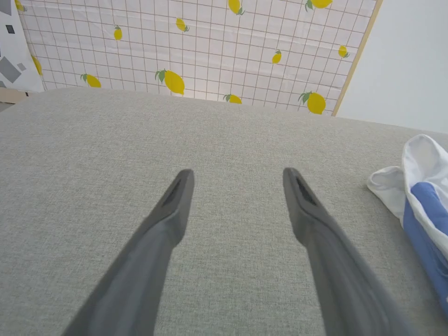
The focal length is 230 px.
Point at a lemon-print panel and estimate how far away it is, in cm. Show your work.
Position in the image: (194, 46)
Edges: (35, 57), (358, 57)
Apparent size = 358 - 35 = 323 px
True size ≈ 128.5 cm
Distance = focal length * true size / apparent size = 230 * 128.5 / 323 = 91.5 cm
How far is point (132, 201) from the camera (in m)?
0.227
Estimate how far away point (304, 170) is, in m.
0.290
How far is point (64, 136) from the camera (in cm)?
29.9
